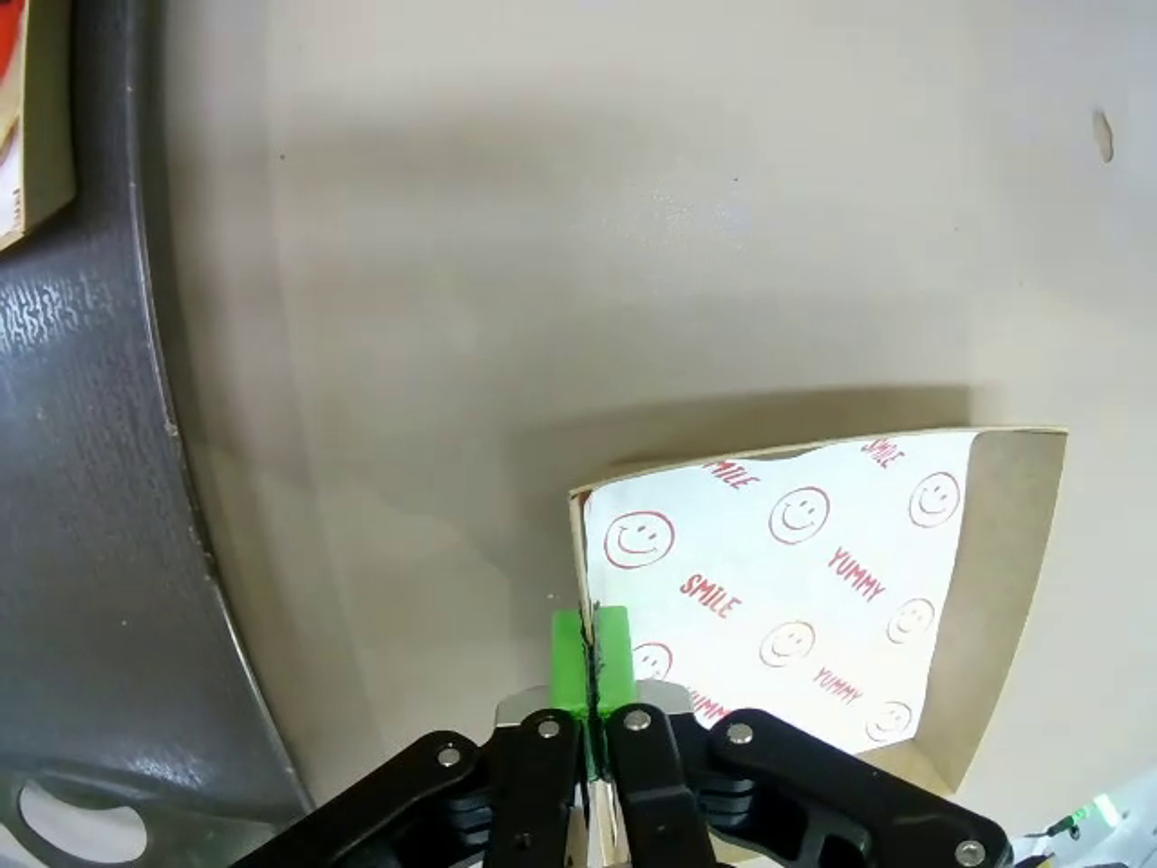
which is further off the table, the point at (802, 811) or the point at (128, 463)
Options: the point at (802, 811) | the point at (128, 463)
the point at (802, 811)
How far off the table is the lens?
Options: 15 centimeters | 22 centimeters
15 centimeters
